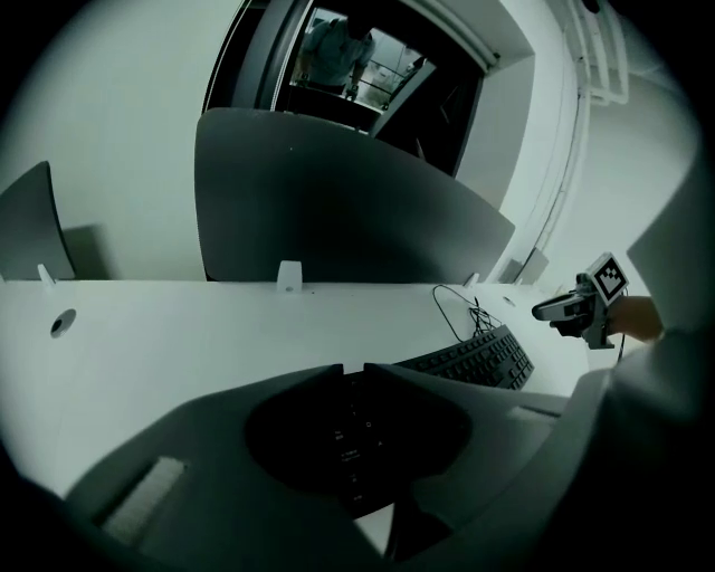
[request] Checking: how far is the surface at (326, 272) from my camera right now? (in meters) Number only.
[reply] 0.298
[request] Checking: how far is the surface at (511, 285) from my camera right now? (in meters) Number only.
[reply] 0.770
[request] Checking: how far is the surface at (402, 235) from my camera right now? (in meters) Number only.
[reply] 0.302
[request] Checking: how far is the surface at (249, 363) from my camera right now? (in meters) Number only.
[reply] 0.164
